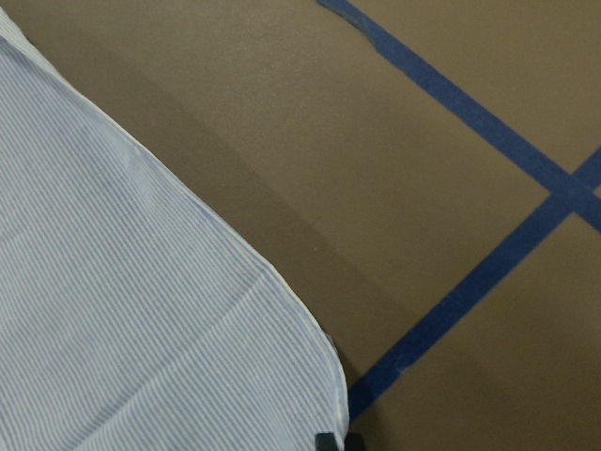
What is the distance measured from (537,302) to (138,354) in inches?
6.79

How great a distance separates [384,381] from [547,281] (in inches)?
2.89

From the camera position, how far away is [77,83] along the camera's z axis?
24.4cm

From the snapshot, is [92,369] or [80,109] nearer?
[92,369]

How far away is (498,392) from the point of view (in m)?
0.162

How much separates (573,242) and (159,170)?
0.186 metres

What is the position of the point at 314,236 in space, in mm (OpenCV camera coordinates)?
(5, 5, 192)

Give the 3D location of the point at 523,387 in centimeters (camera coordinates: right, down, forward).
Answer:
(8.2, 6.0, 16.0)

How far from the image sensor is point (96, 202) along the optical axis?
0.226 metres

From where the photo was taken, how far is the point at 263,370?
18.4cm

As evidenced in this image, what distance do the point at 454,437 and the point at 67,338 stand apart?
0.184 meters

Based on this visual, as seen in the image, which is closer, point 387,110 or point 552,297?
point 552,297

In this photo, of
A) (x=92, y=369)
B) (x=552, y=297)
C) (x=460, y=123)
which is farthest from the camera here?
(x=92, y=369)

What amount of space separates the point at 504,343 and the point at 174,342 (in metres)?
0.140

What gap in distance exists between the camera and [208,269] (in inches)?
7.95

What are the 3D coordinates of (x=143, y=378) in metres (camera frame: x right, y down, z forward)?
(-0.073, 0.071, 0.199)

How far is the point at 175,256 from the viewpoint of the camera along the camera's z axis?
208 mm

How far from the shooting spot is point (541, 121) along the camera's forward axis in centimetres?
17.5

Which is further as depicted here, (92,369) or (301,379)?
(92,369)

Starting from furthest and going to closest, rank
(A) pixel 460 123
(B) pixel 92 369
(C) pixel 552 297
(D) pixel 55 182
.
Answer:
(D) pixel 55 182
(B) pixel 92 369
(A) pixel 460 123
(C) pixel 552 297

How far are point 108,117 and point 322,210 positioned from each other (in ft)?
0.429

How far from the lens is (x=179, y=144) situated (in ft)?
0.717

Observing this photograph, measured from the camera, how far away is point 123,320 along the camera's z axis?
8.23 inches
